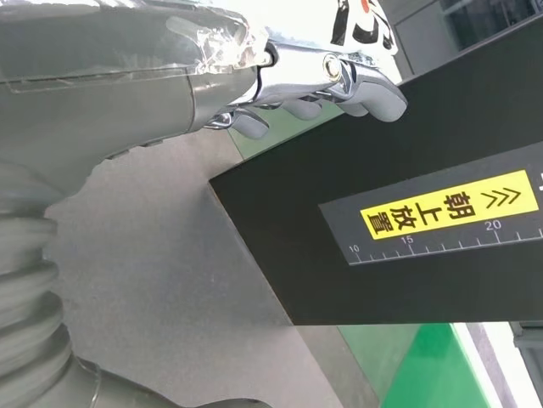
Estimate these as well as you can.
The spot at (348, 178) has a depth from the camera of 19 centimeters.
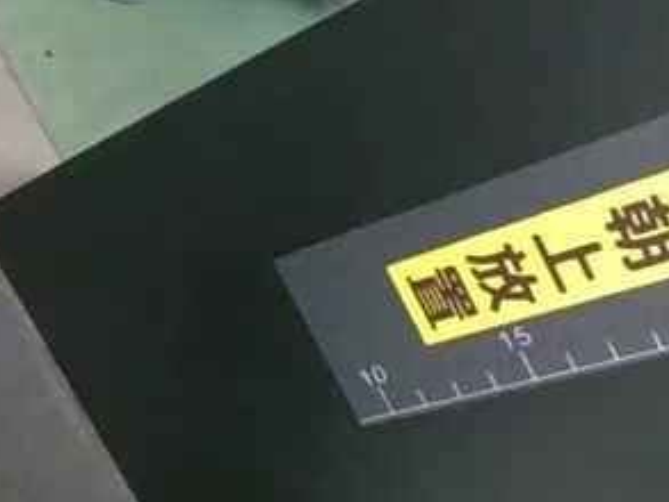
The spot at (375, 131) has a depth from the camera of 20 centimeters.
